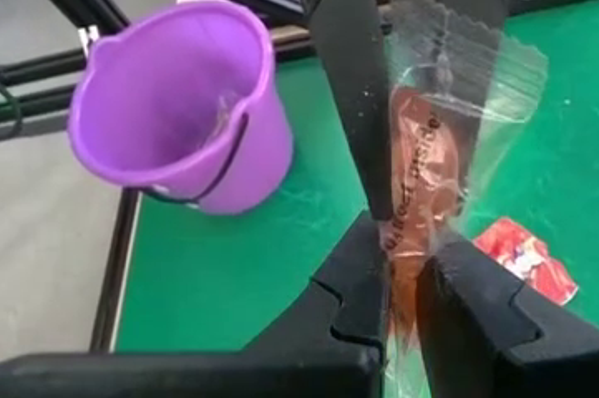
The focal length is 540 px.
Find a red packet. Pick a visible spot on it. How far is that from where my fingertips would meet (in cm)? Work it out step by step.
Where the fingertips would meet: at (414, 245), depth: about 10.9 cm
Red packet: at (506, 241), depth: about 40.1 cm
Ahead = object depth - fingertip depth = 40.1 - 10.9 = 29.2 cm
Right of the fingertips: about 9.7 cm
Down from the fingertips: about 4.7 cm
Straight-line distance = sqrt(ahead^2 + right^2 + down^2) = sqrt(29.2^2 + 9.7^2 + 4.7^2) = 31.1 cm
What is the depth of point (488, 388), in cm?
6.2
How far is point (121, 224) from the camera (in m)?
0.517
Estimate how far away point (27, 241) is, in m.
1.598
